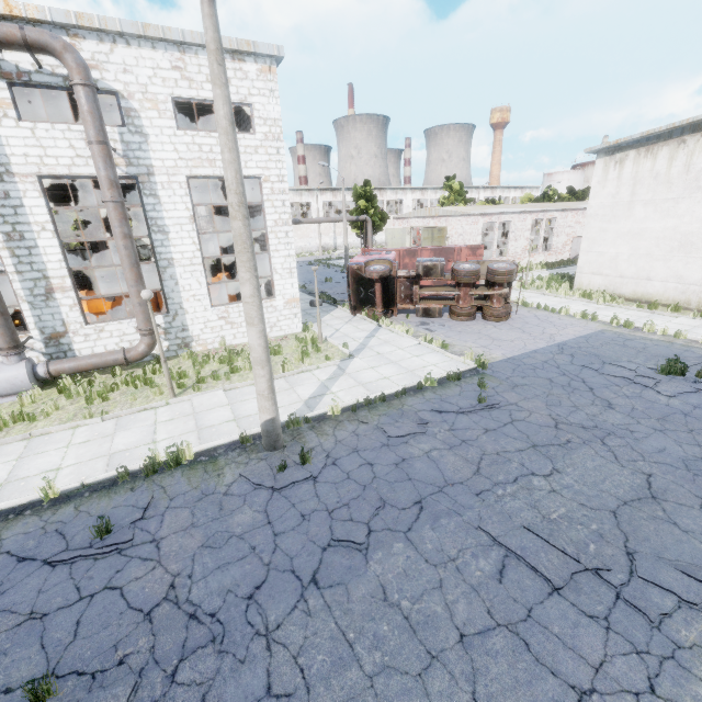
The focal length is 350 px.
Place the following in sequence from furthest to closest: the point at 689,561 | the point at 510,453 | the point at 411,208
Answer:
the point at 411,208 > the point at 510,453 > the point at 689,561

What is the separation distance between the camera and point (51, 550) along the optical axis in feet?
19.8

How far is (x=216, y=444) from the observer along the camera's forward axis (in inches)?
340

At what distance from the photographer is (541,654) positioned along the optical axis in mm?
4297

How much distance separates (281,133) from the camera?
14383 mm

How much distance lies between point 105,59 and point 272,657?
16559 mm

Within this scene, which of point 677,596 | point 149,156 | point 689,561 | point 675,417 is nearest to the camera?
point 677,596

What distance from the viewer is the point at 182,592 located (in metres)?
5.23

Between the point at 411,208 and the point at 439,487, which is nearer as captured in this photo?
the point at 439,487

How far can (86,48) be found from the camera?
11117mm

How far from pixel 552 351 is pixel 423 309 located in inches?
265

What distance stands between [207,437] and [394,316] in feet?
40.9

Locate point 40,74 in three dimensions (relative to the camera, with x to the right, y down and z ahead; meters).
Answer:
(-9.59, -8.54, 10.82)

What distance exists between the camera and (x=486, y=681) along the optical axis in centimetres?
407

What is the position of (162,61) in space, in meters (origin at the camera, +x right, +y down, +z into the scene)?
(-6.46, -9.93, 12.05)

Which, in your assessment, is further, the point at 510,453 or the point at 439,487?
the point at 510,453

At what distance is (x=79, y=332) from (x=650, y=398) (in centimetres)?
1901

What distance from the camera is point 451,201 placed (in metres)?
47.3

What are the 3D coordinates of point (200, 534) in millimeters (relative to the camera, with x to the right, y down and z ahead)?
(-2667, 3249, 6207)

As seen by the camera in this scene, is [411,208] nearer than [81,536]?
No

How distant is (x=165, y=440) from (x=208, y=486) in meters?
2.52

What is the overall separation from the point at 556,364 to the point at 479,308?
6.93 metres

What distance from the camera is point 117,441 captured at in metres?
9.04
